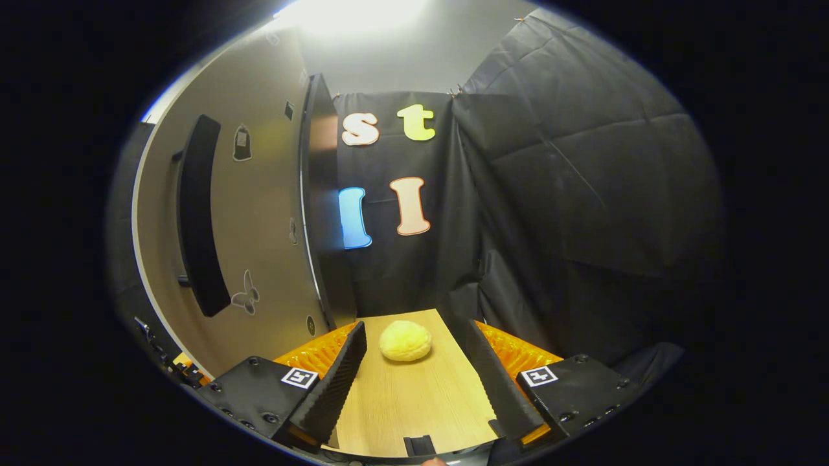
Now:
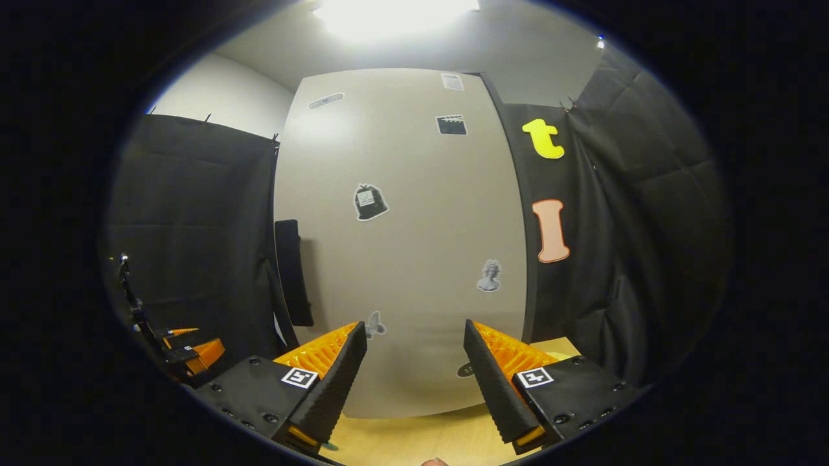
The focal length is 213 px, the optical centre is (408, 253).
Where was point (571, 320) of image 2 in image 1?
[445, 292]
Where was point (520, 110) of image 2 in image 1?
[402, 97]
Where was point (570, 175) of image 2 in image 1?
[438, 155]
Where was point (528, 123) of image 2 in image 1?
[404, 108]
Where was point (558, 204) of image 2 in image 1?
[419, 182]
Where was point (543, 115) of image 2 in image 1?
[426, 101]
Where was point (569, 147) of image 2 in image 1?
[444, 129]
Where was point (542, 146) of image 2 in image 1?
[412, 129]
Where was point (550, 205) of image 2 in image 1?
[410, 182]
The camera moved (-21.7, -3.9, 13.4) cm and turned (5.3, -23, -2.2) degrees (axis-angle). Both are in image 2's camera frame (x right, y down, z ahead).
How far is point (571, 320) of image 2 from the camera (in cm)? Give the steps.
In image 1: (445, 292)
Lens distortion: too large to triangulate
Depth by eye ≈ 74.7 cm
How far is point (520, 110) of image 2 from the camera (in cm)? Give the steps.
In image 1: (402, 97)
Lens distortion: too large to triangulate
Depth by eye ≈ 73.5 cm
